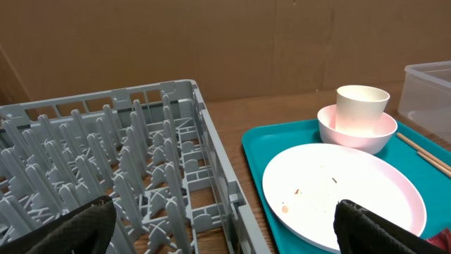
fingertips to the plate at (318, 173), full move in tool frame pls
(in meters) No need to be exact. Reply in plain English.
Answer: The TCP reaches the plate at (318, 173) after a tool-frame translation of 0.14 m right, 0.14 m down and 0.20 m forward.
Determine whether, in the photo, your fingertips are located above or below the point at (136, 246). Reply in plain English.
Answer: In the photo, the fingertips are above the point at (136, 246).
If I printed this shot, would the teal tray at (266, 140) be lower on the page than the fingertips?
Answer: No.
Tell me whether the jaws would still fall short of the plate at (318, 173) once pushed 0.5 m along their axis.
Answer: No
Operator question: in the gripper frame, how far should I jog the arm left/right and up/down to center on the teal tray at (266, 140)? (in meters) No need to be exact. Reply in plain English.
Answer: Move the gripper 0.08 m right and 0.14 m down.
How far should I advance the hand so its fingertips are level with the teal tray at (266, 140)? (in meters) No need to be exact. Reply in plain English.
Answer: 0.31 m along the approach axis.
